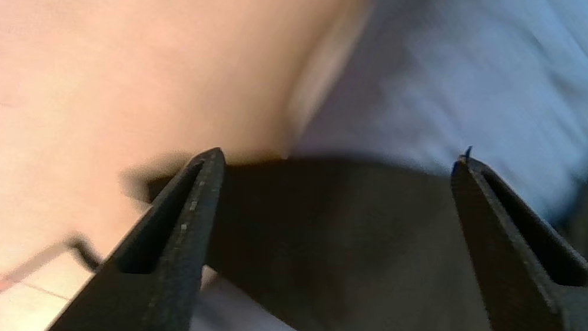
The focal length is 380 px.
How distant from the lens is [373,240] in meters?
0.359

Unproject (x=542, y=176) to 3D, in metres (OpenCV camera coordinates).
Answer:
(0.302, 0.013, 0.451)

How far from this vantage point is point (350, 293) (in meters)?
0.353

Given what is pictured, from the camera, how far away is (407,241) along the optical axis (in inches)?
14.16

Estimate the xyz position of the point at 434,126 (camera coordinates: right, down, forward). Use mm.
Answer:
(139, -39, 374)

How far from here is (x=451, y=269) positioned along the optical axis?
0.373 m

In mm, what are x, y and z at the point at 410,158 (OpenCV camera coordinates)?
(113, -7, 370)

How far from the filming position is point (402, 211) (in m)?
0.363

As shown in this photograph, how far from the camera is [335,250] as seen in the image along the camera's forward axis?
1.185 ft

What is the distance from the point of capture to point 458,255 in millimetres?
374

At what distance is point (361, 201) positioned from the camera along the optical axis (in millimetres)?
366

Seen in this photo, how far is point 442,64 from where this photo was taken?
387 millimetres
